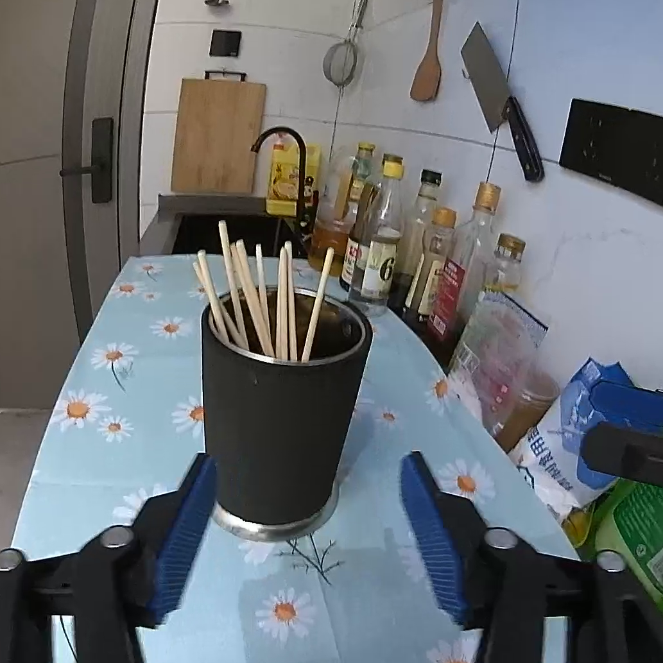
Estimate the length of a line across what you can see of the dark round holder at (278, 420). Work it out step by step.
True size ≈ 9.7 cm
Opposite edges: (205, 421), (350, 418)
Size in the image = √((350 − 205)² + (421 − 418)²) = 145 px
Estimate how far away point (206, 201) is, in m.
1.134
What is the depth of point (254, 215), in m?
1.144
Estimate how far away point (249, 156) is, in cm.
110.2
